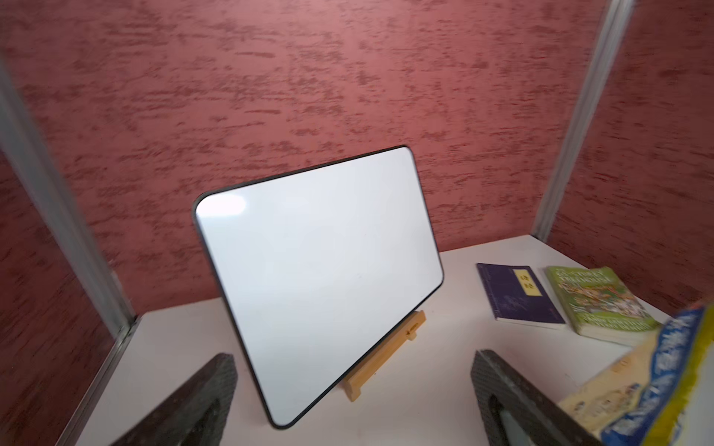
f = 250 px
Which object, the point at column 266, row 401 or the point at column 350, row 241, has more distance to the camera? the point at column 350, row 241
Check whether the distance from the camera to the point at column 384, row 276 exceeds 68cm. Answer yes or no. no
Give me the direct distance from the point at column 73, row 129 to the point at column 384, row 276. 56.6cm
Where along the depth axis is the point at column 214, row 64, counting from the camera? 42.6cm
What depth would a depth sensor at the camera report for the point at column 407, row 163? 51.8cm
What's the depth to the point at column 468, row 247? 76.6cm
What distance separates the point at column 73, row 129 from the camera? 40.8cm
